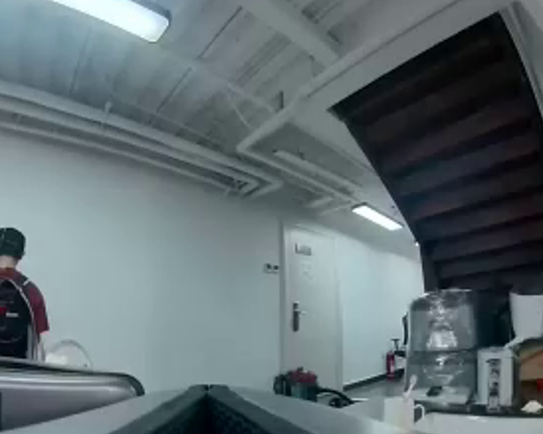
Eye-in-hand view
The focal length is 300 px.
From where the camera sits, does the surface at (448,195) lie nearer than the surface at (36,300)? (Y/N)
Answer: N
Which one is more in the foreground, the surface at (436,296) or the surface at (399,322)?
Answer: The surface at (436,296) is in front.
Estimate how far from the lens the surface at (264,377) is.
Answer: 9.4 ft from the camera.
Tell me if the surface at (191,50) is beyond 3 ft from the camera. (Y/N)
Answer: Y
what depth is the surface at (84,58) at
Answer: The surface at (84,58) sits about 5.7 ft away.
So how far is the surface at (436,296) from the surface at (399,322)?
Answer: Looks like 11.5 ft.
